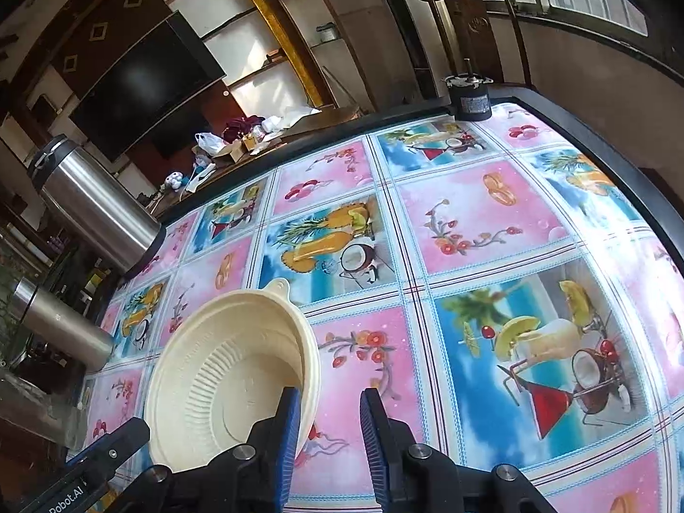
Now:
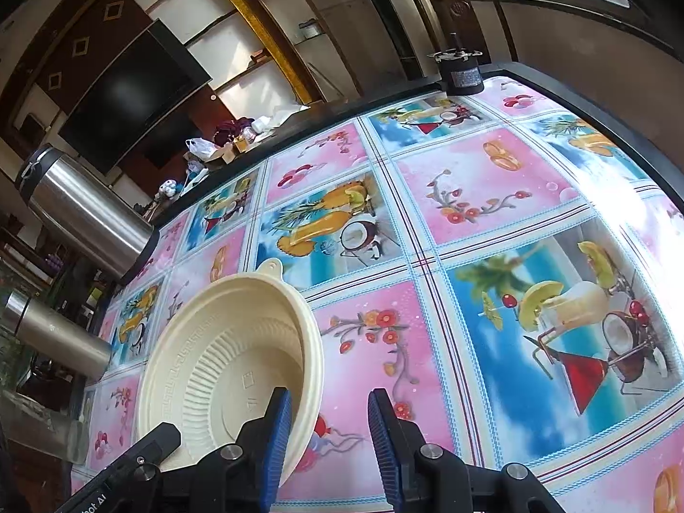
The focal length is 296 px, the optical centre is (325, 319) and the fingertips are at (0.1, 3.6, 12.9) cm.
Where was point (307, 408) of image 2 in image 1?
[305, 413]
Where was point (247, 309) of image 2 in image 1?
[251, 320]
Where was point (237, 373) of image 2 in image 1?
[239, 377]
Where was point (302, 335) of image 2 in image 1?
[302, 349]
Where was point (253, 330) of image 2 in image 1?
[256, 339]
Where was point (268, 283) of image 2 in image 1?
[275, 301]
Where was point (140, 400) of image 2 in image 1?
[148, 396]
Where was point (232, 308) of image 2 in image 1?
[238, 319]
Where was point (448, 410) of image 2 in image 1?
[424, 425]
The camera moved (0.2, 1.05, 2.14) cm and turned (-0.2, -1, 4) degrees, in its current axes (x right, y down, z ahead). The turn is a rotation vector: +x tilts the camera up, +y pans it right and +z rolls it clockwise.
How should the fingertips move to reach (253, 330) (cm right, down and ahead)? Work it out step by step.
Same point in image 1: (256, 339)
Lens distortion: too large to triangulate
Depth by eye ≈ 19.7 cm
Right of the camera = (x - centre x) · depth / focal length = (253 - 325) · 19.7 / 296 = -4.8 cm
Down from the camera = (y - centre y) · depth / focal length = (330 - 319) · 19.7 / 296 = 0.7 cm
From the fingertips = (right, down, depth) - fingertips = (-4.8, 0.7, 19.7) - (0.1, 3.6, 12.9) = (-4.9, -2.9, 6.8) cm
If I closed now, would that point be between the fingertips? no
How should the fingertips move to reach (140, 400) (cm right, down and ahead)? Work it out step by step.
Same point in image 1: (148, 396)
Lens distortion: too large to triangulate
Depth by eye ≈ 17.0 cm
Right of the camera ≈ -12.8 cm
Down from the camera ≈ 5.6 cm
From the fingertips = (right, down, depth) - fingertips = (-12.8, 5.6, 17.0) - (0.1, 3.6, 12.9) = (-12.9, 2.0, 4.1) cm
If I closed now, would that point be between the fingertips? no
